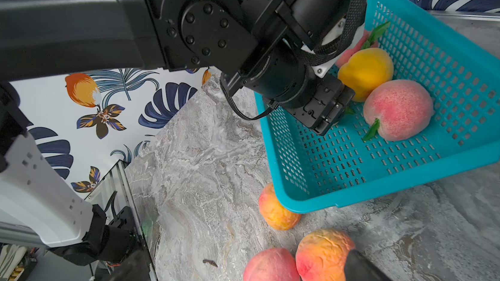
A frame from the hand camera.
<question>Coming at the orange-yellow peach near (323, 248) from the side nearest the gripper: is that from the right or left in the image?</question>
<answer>left</answer>
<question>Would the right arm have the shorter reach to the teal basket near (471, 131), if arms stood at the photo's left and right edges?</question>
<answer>yes</answer>
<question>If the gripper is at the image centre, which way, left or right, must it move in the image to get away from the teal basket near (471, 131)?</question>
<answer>left</answer>
